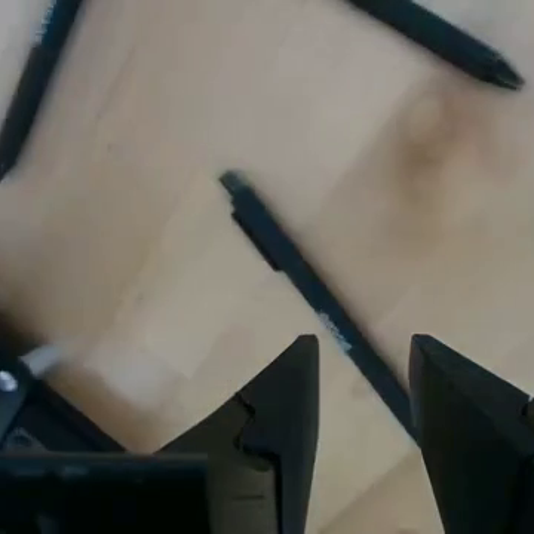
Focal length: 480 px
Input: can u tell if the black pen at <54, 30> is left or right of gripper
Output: left
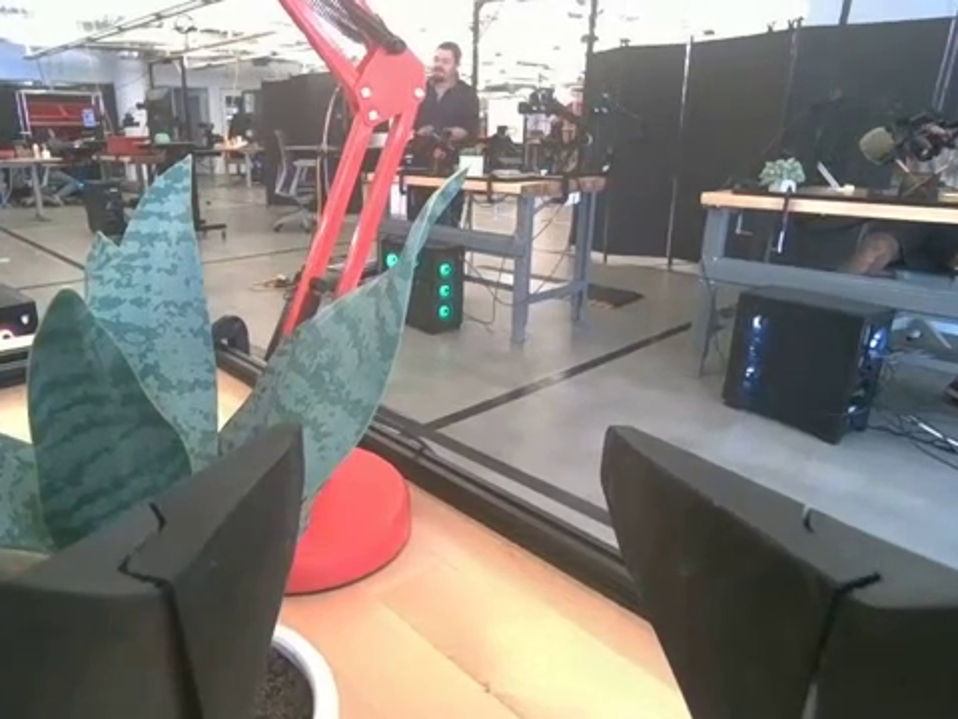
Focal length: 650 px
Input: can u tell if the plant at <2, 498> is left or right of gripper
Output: left
